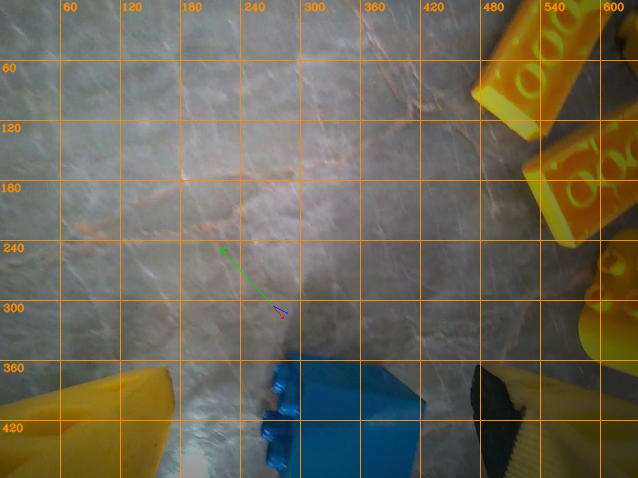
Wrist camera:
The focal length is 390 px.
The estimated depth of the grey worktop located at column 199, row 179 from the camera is 13.3 cm.
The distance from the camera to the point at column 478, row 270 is 15.8 cm.
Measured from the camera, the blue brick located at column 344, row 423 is 11.2 cm away.
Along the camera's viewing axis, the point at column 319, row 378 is 11.6 cm out.
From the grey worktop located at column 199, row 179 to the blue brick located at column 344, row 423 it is 9.0 cm.
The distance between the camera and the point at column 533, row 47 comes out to 15.0 cm.
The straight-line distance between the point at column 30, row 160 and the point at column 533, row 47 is 18.2 cm.
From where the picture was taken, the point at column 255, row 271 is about 13.7 cm away.
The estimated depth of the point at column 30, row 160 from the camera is 12.1 cm.
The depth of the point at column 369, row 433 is 11.3 cm.
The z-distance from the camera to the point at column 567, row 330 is 16.8 cm.
